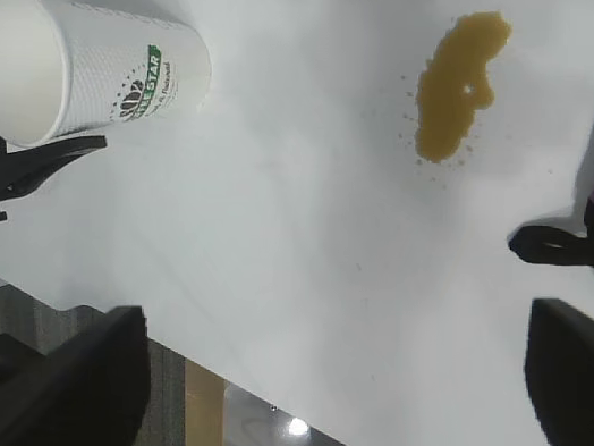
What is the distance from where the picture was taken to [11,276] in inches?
21.79

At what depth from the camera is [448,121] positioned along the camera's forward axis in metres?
0.292

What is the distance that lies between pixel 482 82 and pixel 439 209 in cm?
6.9

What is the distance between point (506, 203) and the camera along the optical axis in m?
0.285

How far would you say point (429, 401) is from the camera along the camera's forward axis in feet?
1.097

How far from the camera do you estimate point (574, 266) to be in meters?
0.273

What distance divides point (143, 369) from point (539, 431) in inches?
9.86

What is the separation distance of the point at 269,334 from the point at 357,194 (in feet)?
0.396

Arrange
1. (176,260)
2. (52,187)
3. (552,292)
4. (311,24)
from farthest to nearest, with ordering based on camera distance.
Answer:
(52,187), (176,260), (311,24), (552,292)

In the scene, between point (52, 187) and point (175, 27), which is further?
point (52, 187)

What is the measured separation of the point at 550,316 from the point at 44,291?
50.0 cm

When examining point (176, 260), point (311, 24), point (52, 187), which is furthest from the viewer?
point (52, 187)

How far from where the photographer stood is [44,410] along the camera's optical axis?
8.5 centimetres

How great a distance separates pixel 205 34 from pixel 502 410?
282mm

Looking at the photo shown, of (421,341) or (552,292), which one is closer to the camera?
(552,292)

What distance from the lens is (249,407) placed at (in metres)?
0.432

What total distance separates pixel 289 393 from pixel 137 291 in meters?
0.147

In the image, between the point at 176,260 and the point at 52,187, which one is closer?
the point at 176,260

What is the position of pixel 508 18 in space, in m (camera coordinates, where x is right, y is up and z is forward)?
(0.099, 0.096, 0.265)

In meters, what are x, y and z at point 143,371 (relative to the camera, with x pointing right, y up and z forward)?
(-0.031, -0.030, 0.122)

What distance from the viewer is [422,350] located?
0.330 m

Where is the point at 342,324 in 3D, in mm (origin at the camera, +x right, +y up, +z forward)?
(28, -62, 357)

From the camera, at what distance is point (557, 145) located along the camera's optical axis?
0.870ft
